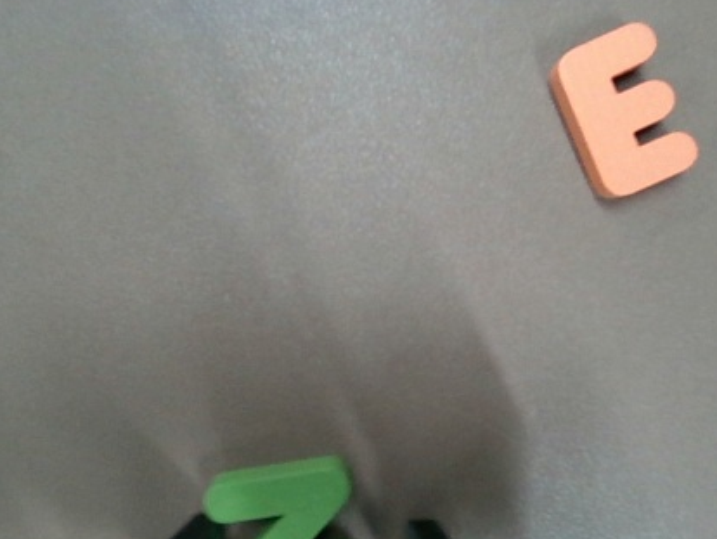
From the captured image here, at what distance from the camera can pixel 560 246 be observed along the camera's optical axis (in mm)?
146

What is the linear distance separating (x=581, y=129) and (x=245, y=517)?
0.107 m

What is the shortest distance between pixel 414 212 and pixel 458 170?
13mm

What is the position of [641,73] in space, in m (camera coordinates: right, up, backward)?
(0.060, 0.041, -0.145)

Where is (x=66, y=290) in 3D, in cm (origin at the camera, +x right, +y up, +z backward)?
(-6.4, -0.5, -14.8)

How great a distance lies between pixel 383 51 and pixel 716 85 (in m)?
0.071

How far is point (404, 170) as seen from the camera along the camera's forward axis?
14.6 centimetres

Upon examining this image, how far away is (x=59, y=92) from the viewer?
0.146 m

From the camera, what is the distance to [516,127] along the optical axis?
0.476 ft

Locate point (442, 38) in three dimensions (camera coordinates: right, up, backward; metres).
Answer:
(0.018, 0.048, -0.145)

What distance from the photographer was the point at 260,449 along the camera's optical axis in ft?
0.486

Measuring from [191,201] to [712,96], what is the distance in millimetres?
114

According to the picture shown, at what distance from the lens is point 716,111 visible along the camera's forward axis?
145mm

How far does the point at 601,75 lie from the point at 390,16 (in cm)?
4.5

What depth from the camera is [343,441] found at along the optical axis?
5.82 inches

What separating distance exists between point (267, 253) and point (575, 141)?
6.9 centimetres

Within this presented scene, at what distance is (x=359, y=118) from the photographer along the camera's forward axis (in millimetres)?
145

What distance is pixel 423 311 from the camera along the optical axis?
147mm
